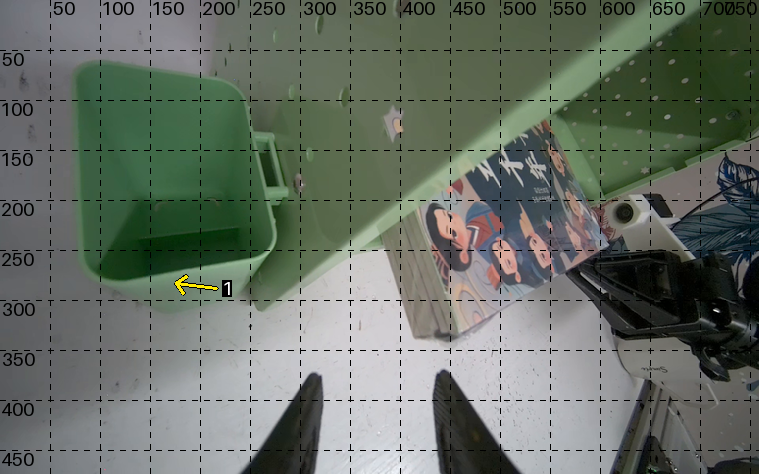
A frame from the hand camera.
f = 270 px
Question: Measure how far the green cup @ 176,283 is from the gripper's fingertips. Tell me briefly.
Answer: The green cup @ 176,283 sits 3.4 in from the gripper's fingertips.

